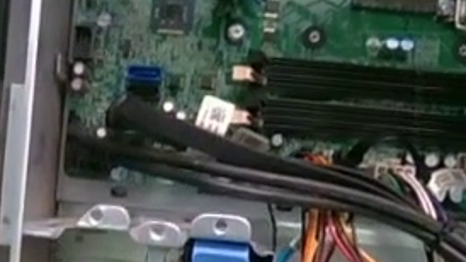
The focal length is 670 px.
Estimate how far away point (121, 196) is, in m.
0.347
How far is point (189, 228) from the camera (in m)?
0.197
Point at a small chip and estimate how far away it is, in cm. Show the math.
Location: (170, 4)
Edge pixels: (152, 10), (195, 13)
Apparent span = sqrt((195 - 152)**2 + (13 - 10)**2) = 43 px
True span ~ 2.1 cm
Distance from the camera = focal length * true span / apparent span = 670 * 2.1 / 43 = 32.7 cm
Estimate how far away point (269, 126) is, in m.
0.329
